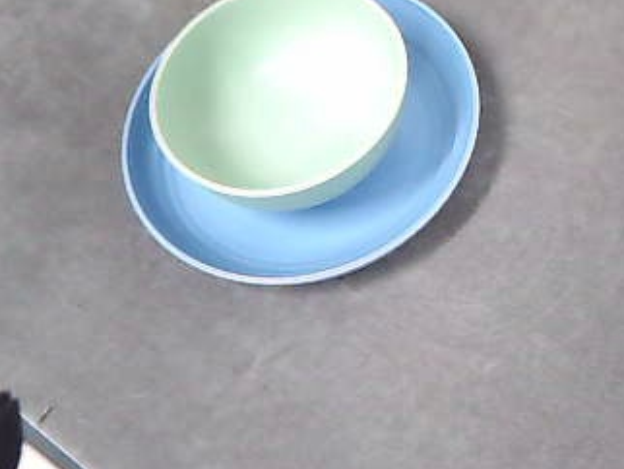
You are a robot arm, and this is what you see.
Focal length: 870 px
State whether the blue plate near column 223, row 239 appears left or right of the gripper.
left
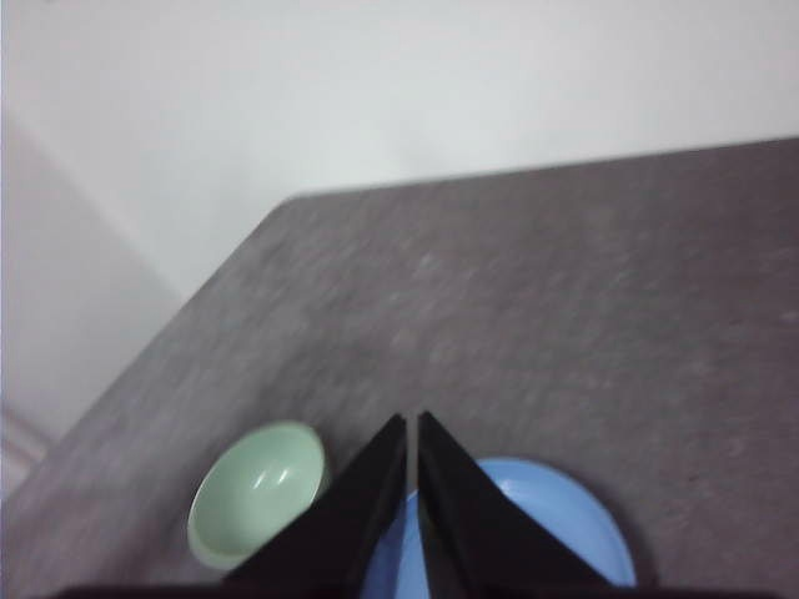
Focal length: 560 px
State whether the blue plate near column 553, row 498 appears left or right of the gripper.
right
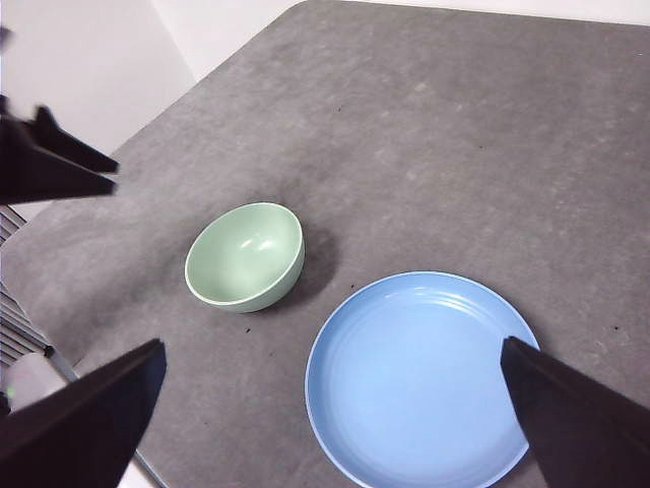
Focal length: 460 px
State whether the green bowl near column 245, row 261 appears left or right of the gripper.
left
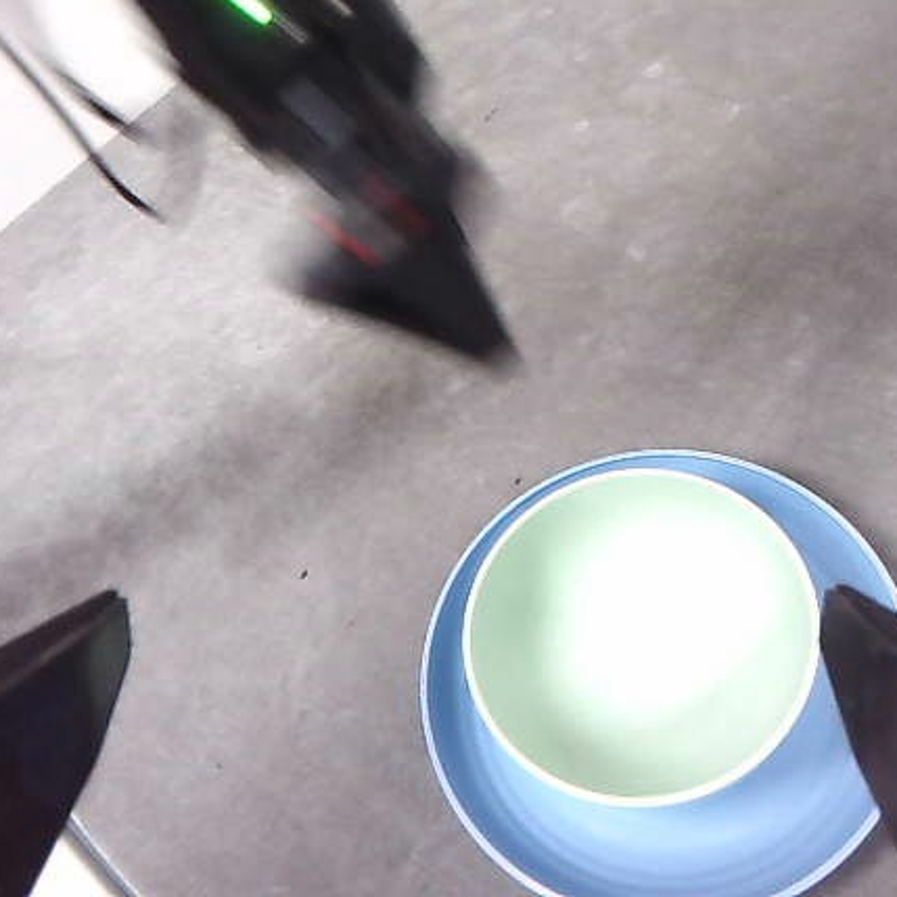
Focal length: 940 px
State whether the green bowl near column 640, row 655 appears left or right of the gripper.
right
